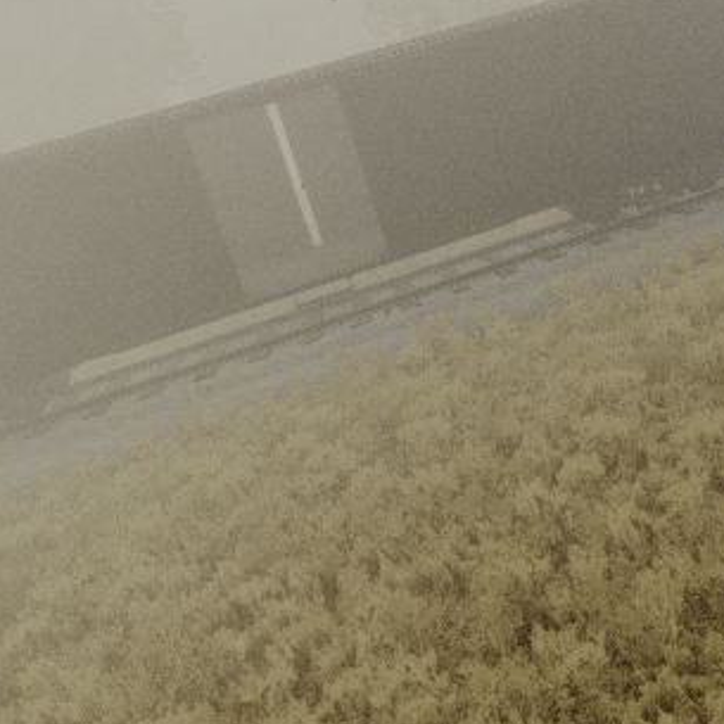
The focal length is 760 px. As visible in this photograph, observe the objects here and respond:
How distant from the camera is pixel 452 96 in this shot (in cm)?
1350

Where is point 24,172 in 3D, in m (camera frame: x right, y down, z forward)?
(-5.65, -3.37, 13.71)

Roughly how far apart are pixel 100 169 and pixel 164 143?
3.77ft

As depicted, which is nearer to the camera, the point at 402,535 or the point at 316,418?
the point at 402,535

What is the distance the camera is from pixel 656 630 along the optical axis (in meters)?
6.08

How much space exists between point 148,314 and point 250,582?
7.04 metres

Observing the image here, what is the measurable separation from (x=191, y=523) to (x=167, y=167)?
647cm

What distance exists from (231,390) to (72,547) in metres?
4.46

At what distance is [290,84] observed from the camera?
13314 mm

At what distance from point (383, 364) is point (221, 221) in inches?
242

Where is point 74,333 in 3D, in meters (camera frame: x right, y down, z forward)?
(-4.96, -0.69, 14.68)

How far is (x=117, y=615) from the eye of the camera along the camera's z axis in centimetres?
967

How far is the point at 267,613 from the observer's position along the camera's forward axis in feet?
28.2

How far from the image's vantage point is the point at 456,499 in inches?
351

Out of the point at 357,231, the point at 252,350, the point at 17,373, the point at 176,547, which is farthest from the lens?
the point at 357,231

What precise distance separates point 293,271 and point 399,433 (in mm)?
6230

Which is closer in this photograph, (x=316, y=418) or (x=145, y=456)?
(x=316, y=418)

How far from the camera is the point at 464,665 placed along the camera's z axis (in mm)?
6965

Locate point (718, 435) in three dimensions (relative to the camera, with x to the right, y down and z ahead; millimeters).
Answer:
(3843, 782, 7986)

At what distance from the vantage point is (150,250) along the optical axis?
14219mm

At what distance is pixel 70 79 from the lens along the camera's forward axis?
3018 centimetres

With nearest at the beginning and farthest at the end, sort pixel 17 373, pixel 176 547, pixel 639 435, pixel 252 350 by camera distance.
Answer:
pixel 639 435, pixel 176 547, pixel 17 373, pixel 252 350

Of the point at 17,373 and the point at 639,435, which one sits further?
the point at 17,373
